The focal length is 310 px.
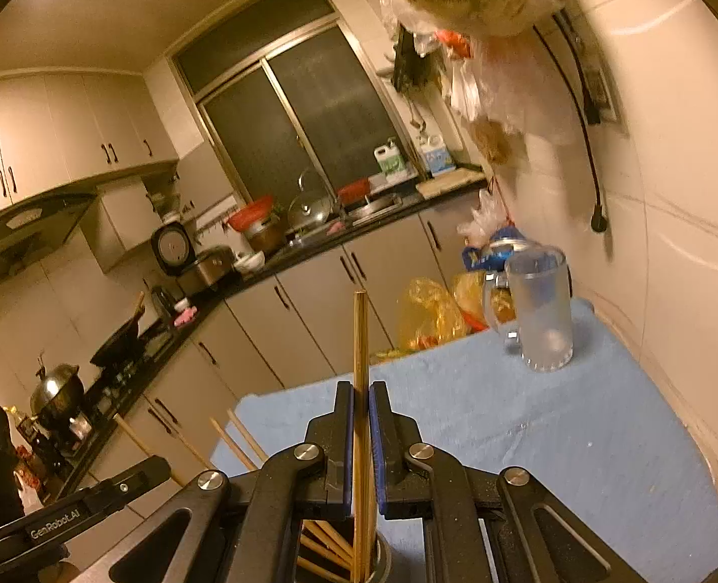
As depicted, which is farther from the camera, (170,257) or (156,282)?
(156,282)

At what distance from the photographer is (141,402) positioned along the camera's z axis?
2.822 ft

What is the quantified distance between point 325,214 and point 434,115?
0.885m

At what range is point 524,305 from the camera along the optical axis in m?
0.334

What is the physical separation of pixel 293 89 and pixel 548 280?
1.925 meters

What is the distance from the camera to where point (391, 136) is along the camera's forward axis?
171.4 centimetres

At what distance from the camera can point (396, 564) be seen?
0.705 ft

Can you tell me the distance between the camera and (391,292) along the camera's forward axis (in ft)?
4.771

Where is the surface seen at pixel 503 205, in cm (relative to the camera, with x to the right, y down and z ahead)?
(54.1, -33.0, 104.6)

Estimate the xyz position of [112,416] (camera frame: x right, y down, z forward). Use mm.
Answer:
(-820, 399, 720)

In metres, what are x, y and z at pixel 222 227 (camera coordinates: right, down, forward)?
(-0.915, -0.443, 1.912)

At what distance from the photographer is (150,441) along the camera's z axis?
2.688ft

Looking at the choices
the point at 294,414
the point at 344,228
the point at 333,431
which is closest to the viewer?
the point at 333,431

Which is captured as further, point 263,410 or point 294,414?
point 263,410

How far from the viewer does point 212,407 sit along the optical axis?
1189 mm

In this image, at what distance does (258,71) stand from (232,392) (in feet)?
6.325

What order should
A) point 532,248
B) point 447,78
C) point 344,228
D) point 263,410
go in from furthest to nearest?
point 344,228, point 447,78, point 263,410, point 532,248

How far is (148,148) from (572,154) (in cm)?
207.9

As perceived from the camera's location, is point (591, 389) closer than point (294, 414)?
Yes

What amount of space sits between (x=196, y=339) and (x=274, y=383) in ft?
1.991

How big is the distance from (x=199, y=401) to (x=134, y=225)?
1006 mm

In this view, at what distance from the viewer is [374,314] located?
1515 mm

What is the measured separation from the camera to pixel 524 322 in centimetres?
34.8
